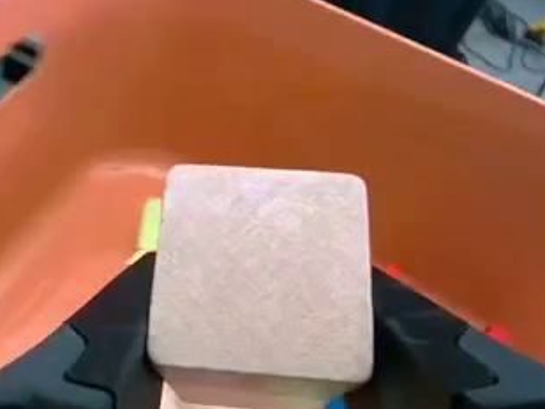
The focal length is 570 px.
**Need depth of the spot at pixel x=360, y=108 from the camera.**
Approx. 24.5 cm

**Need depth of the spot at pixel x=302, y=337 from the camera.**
Approx. 7.9 cm

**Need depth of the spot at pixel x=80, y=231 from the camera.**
Approx. 26.9 cm

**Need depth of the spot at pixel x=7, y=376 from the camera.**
Approx. 6.0 cm

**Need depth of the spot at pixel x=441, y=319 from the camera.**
Approx. 8.0 cm

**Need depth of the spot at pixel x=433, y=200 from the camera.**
Approx. 26.1 cm

